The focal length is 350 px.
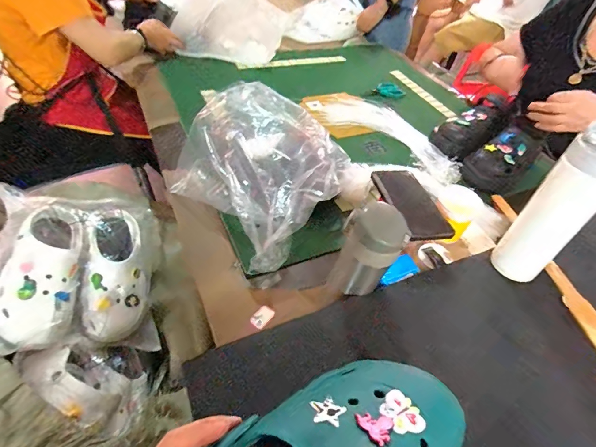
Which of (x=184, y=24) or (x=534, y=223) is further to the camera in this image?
(x=184, y=24)

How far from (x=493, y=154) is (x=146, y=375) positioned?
0.869m

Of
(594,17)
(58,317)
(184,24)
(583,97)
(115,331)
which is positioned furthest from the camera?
(184,24)

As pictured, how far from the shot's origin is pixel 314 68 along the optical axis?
1.203m

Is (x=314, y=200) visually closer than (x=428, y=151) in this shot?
Yes

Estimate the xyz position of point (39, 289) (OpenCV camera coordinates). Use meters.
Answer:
(-0.410, 0.105, 0.557)

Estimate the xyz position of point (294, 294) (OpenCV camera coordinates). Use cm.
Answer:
(-0.5, 11.8, 58.2)

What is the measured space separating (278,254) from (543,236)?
37.1 centimetres

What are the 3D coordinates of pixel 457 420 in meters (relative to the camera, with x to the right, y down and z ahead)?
(0.133, 0.164, 0.288)

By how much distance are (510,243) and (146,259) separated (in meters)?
0.626

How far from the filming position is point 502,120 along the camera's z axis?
0.827 m

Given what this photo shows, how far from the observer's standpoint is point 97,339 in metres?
0.614

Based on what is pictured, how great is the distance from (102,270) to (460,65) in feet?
8.009

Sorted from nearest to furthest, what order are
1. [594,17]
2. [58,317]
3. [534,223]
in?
[534,223]
[58,317]
[594,17]

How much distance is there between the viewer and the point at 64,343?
0.579 metres

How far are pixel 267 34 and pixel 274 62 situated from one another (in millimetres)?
271

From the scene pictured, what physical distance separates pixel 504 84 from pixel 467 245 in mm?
571

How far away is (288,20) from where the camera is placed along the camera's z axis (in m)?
1.333

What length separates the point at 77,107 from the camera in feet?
3.172

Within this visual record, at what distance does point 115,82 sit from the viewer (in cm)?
100.6

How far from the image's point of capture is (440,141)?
87.3 cm

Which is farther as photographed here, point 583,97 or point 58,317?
point 583,97

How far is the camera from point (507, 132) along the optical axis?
2.639ft
